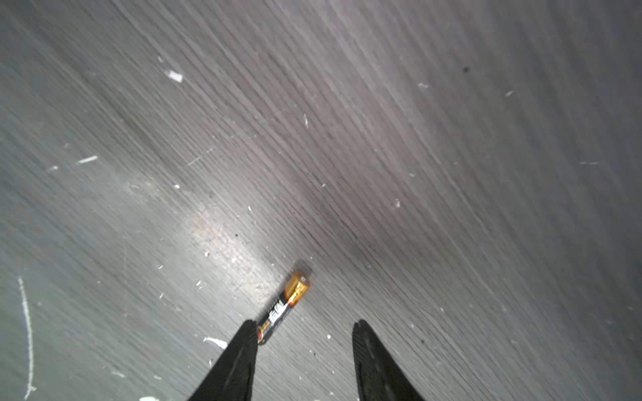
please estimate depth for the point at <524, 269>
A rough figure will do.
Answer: ~13cm
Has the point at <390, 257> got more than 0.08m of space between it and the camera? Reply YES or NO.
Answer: YES
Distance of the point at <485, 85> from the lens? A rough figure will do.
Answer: ~11cm
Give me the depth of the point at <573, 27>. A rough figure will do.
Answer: ~10cm
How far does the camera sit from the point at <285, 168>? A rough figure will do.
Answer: ~11cm
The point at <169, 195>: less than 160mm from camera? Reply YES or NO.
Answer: YES
